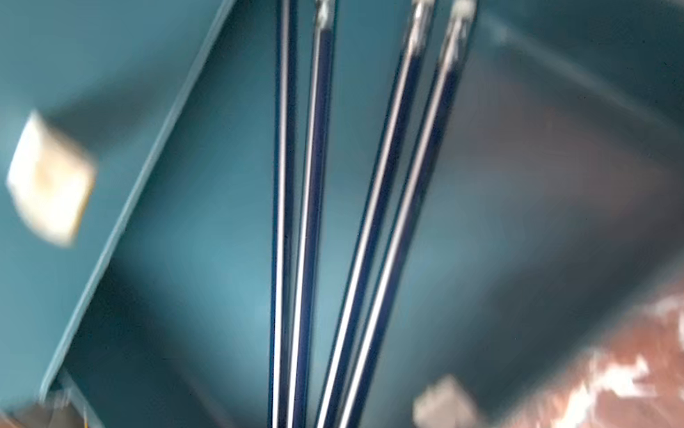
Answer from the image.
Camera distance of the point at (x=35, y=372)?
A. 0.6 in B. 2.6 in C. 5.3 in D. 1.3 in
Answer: C. 5.3 in
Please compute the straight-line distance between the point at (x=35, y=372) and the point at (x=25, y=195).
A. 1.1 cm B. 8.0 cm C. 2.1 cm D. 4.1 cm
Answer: B. 8.0 cm
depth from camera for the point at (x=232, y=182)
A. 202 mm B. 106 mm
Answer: A. 202 mm
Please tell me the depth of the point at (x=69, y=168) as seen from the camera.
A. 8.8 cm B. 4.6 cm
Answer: A. 8.8 cm
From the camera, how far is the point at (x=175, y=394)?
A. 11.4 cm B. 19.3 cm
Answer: B. 19.3 cm
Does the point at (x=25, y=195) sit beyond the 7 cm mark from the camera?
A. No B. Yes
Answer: B. Yes
